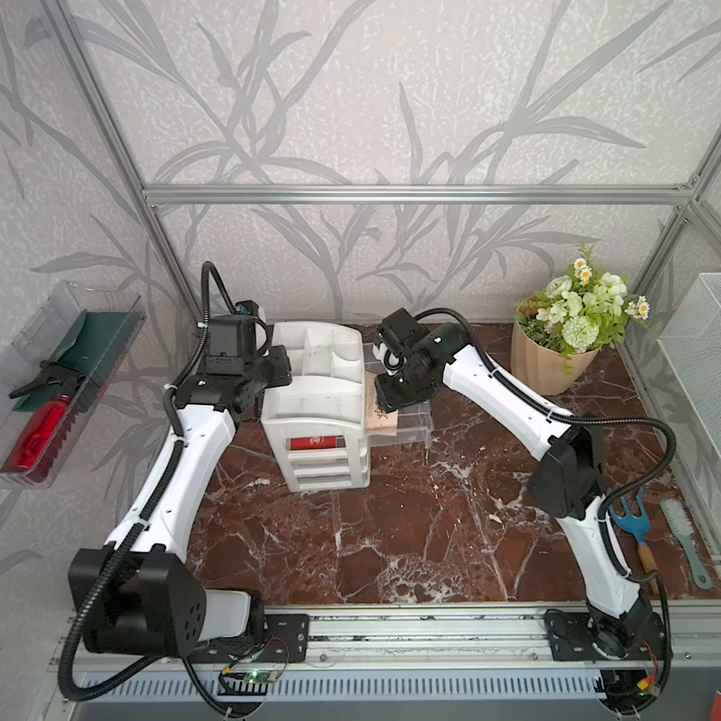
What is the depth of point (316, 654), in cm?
73.7
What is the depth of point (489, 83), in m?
0.822
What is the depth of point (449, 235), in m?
1.071
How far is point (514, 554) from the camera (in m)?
0.844
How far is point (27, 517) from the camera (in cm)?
69.6
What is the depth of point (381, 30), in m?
0.757
